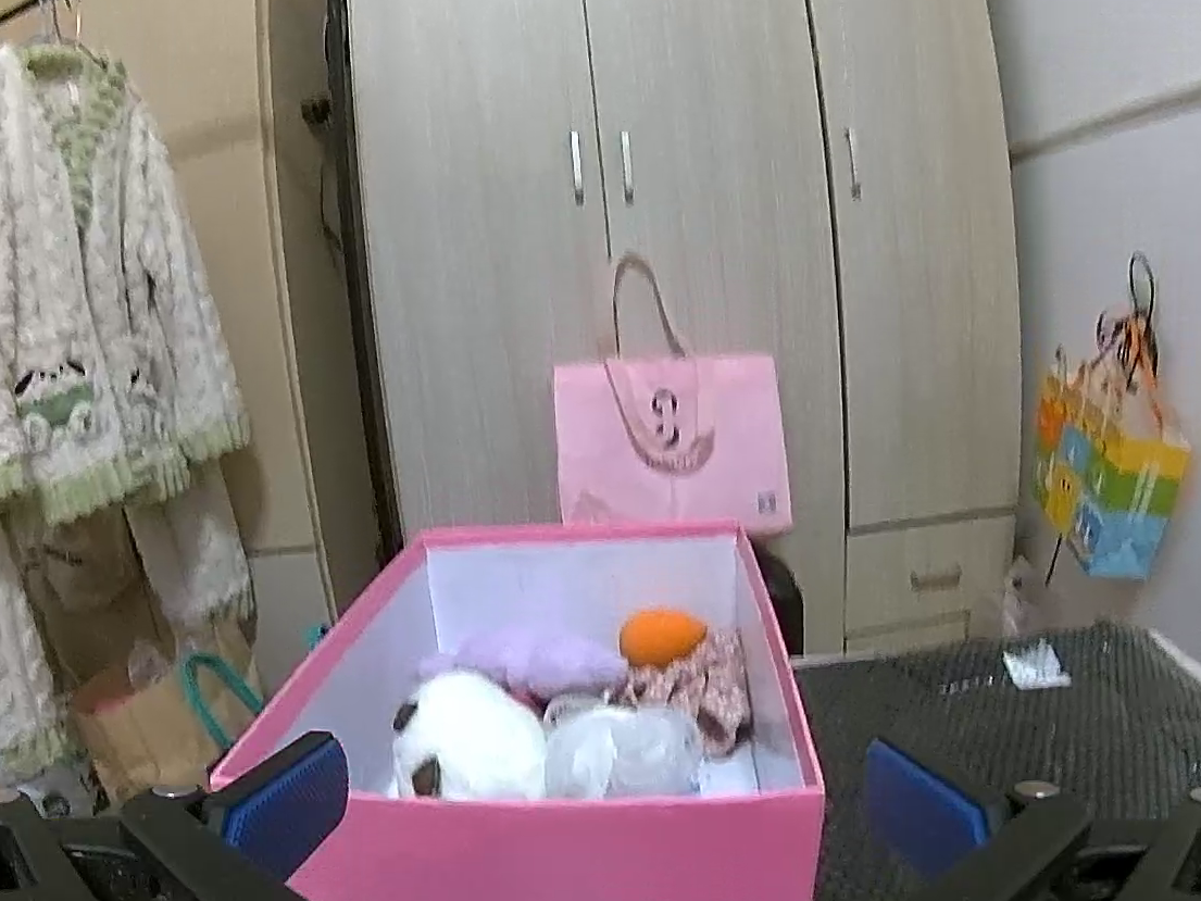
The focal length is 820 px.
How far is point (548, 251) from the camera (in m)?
1.12
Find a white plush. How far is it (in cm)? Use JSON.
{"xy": [468, 734], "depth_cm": 33.9}
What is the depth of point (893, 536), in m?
1.31
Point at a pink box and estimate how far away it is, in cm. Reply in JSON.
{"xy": [566, 859], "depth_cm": 23.4}
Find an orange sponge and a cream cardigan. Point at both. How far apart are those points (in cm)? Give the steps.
Orange sponge: pixel (664, 633), depth ≈ 48.4 cm
Cream cardigan: pixel (66, 315), depth ≈ 83.1 cm
Gap in the image plane ≈ 78.6 cm
Depth gap = 83.1 - 48.4 = 34.7 cm
Total distance = √(gap in the image plane² + depth gap²) = √(78.6² + 34.7²) = 85.9 cm
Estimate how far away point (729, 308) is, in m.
1.17
